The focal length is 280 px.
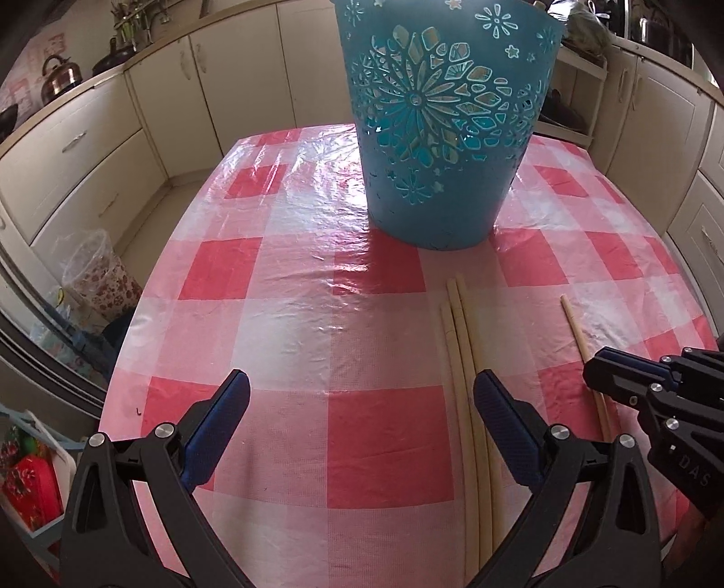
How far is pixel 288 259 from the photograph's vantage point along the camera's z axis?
18.1cm

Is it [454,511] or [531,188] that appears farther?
[531,188]

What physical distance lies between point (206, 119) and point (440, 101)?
1.239 meters

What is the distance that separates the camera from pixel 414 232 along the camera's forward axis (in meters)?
0.173

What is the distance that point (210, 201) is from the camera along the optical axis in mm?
226

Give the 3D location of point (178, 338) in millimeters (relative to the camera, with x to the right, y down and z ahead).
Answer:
(-113, 28, 146)

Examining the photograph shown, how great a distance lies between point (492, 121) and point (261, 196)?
19.7cm

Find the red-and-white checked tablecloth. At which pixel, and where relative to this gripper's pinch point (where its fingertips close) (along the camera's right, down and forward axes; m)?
(290, 326), offset (-0.038, -0.017, 0.020)

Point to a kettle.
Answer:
(61, 77)

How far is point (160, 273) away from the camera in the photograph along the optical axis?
0.175m

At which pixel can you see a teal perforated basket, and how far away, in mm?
[446,122], 106 mm

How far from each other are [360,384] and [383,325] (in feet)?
0.117

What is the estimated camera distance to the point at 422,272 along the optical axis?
170 mm

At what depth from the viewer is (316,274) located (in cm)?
17.3

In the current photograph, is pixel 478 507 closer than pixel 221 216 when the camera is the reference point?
Yes

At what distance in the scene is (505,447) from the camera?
7.6 cm

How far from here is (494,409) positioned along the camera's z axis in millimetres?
89

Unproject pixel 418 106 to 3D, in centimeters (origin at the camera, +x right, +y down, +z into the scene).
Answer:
(2.6, -8.5, 10.4)

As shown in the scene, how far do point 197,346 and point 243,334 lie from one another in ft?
0.103

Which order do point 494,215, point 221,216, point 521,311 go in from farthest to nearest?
point 221,216
point 494,215
point 521,311

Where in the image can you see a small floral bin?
(102, 281)
